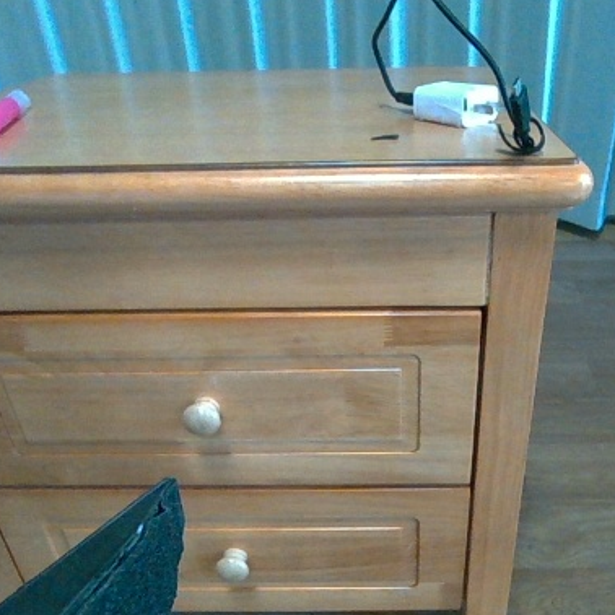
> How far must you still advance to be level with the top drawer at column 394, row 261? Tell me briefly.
About 284 millimeters.
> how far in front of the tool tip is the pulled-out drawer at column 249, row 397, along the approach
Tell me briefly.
About 288 millimeters along the axis.
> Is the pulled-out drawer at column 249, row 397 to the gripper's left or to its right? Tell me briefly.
Left, no doubt.
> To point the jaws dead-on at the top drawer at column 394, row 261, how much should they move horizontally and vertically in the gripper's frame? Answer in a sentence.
You'd move 2 millimeters left and 78 millimeters down.
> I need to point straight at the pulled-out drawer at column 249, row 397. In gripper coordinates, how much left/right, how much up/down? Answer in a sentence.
Move 99 millimeters left and 179 millimeters down.
